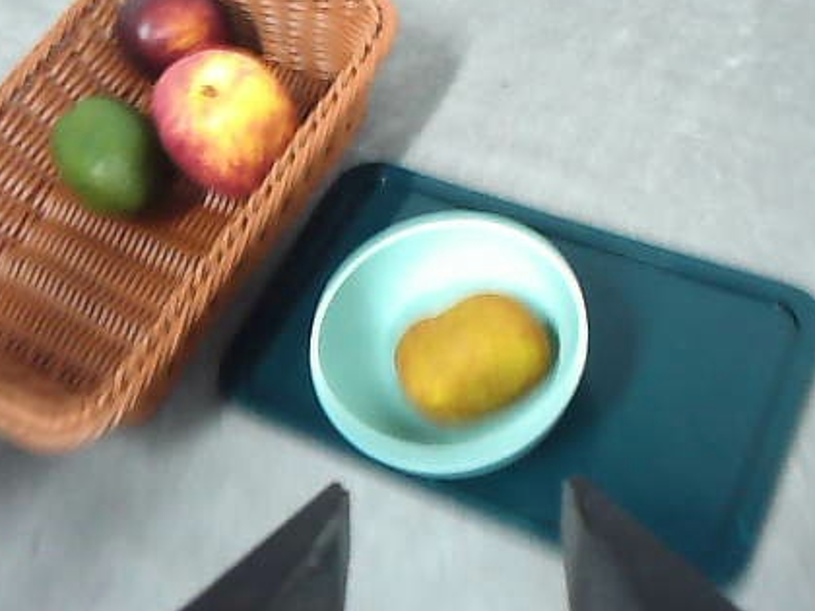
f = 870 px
(1) From one position equally far from both, which of the bowl @ (439, 258) or the brownish-yellow fruit @ (468, 359) would still fit entirely in the frame at a tighter zoom?
Solution: the brownish-yellow fruit
(2) Could a hand that only just wraps around the bowl @ (439, 258) manage to wrap around the brownish-yellow fruit @ (468, 359)?
Solution: yes
(3) To slide the dark tray @ (680, 419) toward the centre of the photo, which side of it should you push on, right or left?
Solution: right
